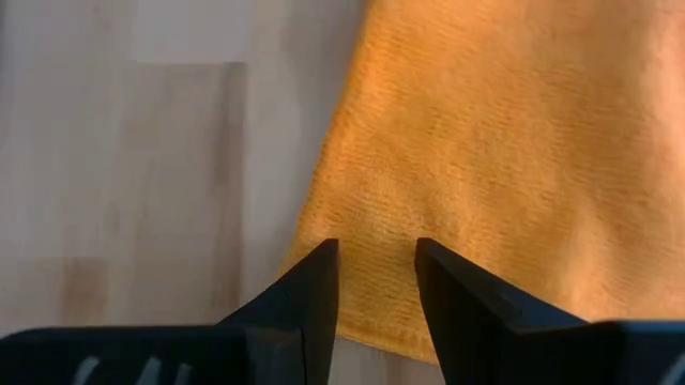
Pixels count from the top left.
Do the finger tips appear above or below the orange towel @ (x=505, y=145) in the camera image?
below
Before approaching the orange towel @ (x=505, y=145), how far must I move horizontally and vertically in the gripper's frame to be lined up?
right: 0.043 meters / up: 0.030 meters
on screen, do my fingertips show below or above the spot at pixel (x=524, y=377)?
above
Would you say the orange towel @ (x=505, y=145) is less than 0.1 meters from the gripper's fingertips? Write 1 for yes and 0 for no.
1
